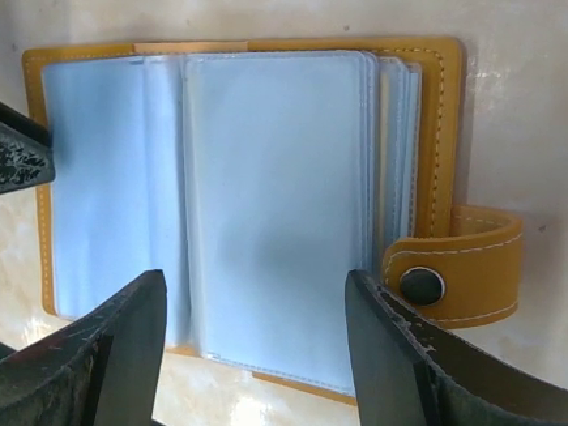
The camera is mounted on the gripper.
1. Please report the distance between the lens and the surface at (286, 197). In m, please.
approx. 0.155 m
2. Compute the depth of the surface at (295, 212) in camera coordinates. In m, please.
approx. 0.155 m
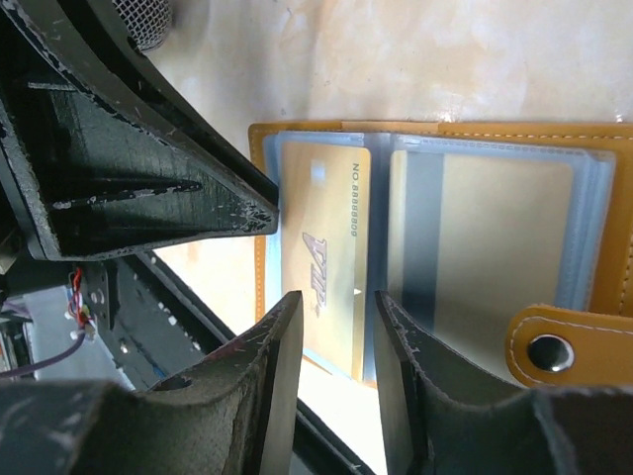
3. Please report the distance between the lens and the surface at (544, 292). In m, please.
approx. 0.108 m
4. Compute the depth of the surface at (33, 136) in camera coordinates. In m, please.
approx. 0.136 m
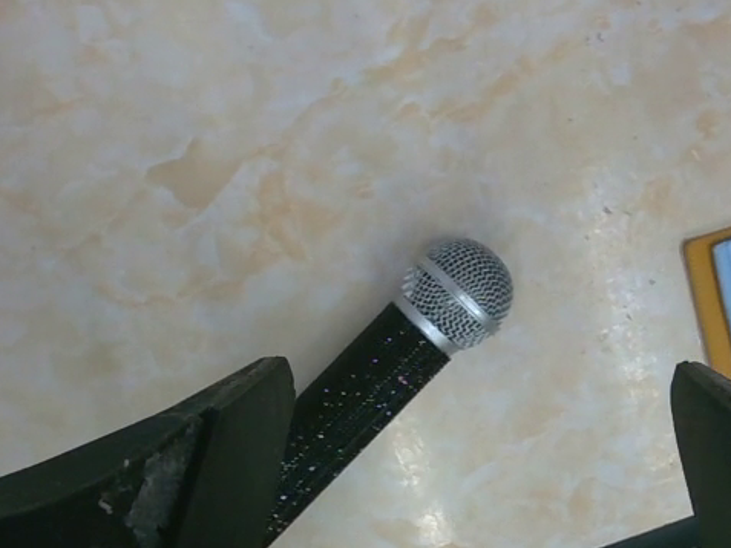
5. Please report the distance between the lens and the surface at (561, 320). In m, please.
approx. 0.333 m
6. Compute the depth of the surface at (616, 190) in camera coordinates. In m, please.
approx. 0.331 m
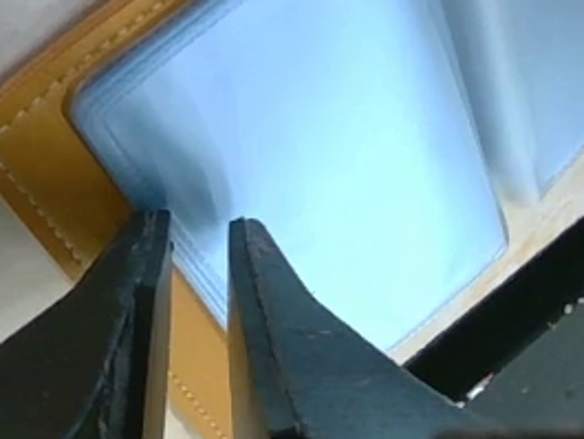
7. Please report the distance between the lens and the surface at (195, 301). In m, please.
approx. 0.160 m
8. Compute the depth of the surface at (477, 113) in camera coordinates. In m, please.
approx. 0.182 m
